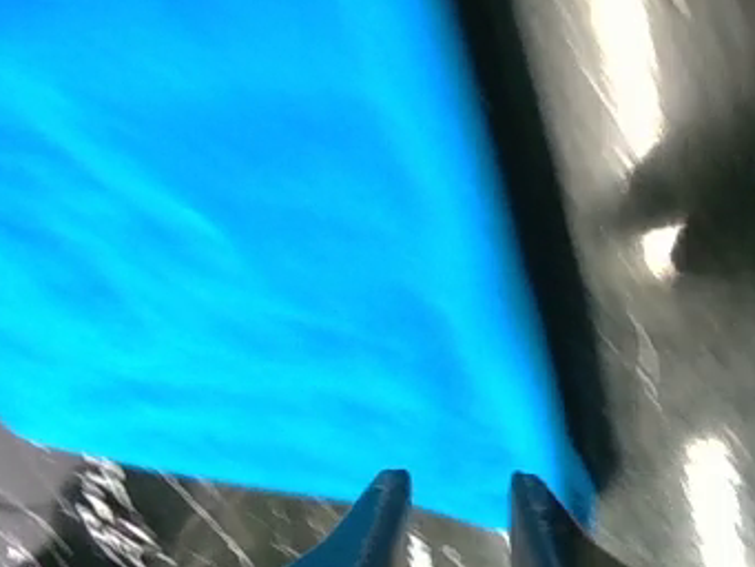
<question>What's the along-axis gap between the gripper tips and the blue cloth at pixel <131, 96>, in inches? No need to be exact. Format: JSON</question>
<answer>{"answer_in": 3}</answer>
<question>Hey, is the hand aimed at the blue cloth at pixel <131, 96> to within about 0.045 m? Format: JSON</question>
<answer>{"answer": false}</answer>
